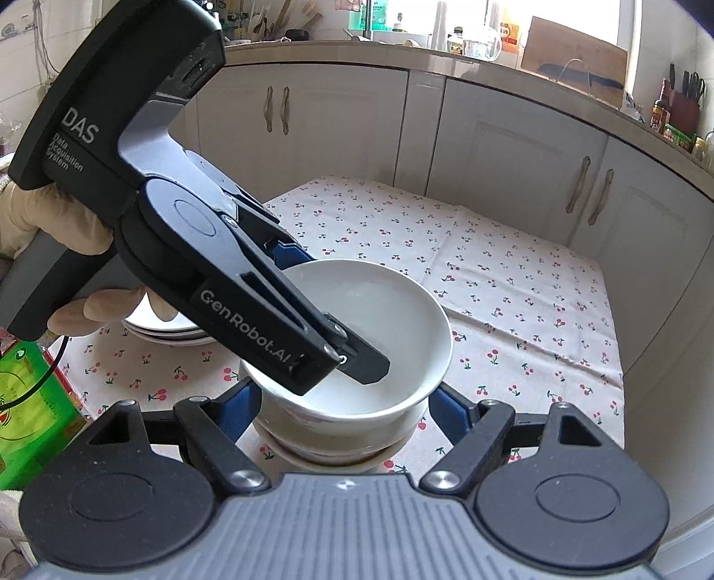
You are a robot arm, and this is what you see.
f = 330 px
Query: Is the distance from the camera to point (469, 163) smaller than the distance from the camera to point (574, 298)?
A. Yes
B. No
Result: B
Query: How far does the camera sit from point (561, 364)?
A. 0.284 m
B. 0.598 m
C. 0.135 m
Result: A
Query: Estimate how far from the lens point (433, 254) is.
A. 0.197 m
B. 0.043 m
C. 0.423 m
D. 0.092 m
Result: C
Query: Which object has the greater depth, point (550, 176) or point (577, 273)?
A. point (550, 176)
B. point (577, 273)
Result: A
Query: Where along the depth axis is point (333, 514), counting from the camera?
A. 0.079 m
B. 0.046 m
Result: B
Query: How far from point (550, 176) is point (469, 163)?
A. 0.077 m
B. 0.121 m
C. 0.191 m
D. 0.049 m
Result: C
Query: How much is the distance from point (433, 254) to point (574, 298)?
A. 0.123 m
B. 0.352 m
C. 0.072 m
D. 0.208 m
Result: D
